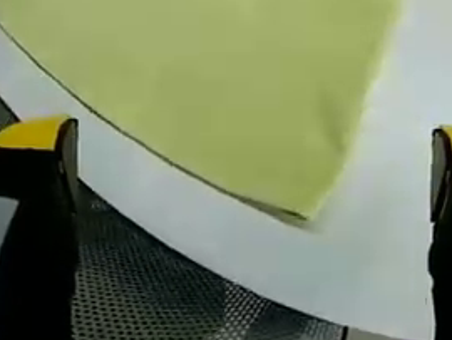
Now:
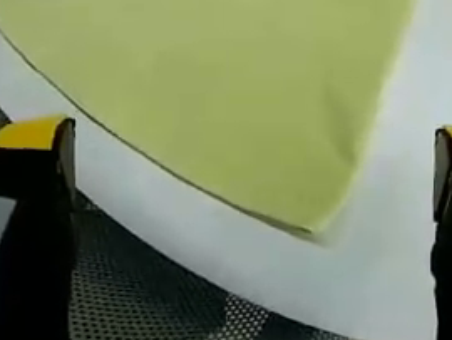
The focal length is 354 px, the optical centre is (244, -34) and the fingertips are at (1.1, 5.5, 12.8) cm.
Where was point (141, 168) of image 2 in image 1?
[143, 160]
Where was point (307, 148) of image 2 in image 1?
[300, 143]
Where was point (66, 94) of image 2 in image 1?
[74, 94]
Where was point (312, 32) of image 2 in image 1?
[304, 37]
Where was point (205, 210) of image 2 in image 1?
[202, 198]
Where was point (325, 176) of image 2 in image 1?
[317, 167]
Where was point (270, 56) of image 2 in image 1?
[265, 59]
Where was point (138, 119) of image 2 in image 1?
[141, 115]
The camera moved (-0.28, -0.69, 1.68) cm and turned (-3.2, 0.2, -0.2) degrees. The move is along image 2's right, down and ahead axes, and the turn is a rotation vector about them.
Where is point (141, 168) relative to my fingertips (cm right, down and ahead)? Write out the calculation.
In image 1: (143, 160)
Lens distortion: large, but it mostly cancels out here
Corrected for the turn = (143, 160) rotated by (3.2, -0.2, 0.2) degrees = (144, 135)
Disparity in y = 135 - 168 = -33 px
Pixels from centre = 135 - (-34) = 169 px
Depth = (focal length * move down - pixels from centre * move ahead) / disparity = (354 * (-0.69) - 169 * 1.68) / (-33) = (-244.26 - 283.92) / (-33) = -528.18 / (-33) = 16.0 cm
Right of the camera ≈ -5.5 cm
Down from the camera ≈ 10.7 cm
Offset = (right, down, depth) - fingertips = (-5.5, 10.7, 16.0) - (1.1, 5.5, 12.8) = (-6.6, 5.2, 3.2) cm
Is that point where the fingertips would close? no
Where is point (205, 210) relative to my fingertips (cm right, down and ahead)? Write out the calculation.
In image 1: (202, 198)
Lens distortion: too large to triangulate
Depth ≈ 13.4 cm
Right of the camera ≈ -1.8 cm
Down from the camera ≈ 11.2 cm
Offset = (right, down, depth) - fingertips = (-1.8, 11.2, 13.4) - (1.1, 5.5, 12.8) = (-2.9, 5.7, 0.6) cm
Is that point where the fingertips would close? no
